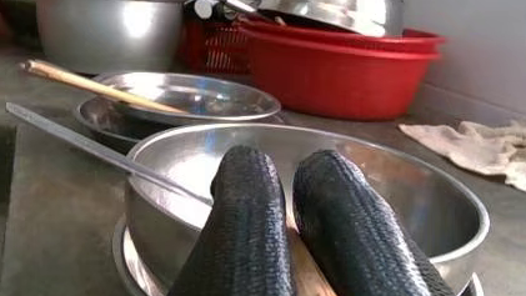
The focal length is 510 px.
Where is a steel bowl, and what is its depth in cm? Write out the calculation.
Pixel: (99, 26)
Opposite edges: (37, 21), (180, 36)
Apparent span = sqrt((180 - 37)^2 + (36 - 21)^2) = 144 px
Real span ≈ 19.4 cm
Depth = focal length * real span / apparent span = 510 * 19.4 / 144 = 68.7 cm
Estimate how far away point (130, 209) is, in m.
0.187
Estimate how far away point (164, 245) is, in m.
0.168
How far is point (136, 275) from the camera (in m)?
0.196
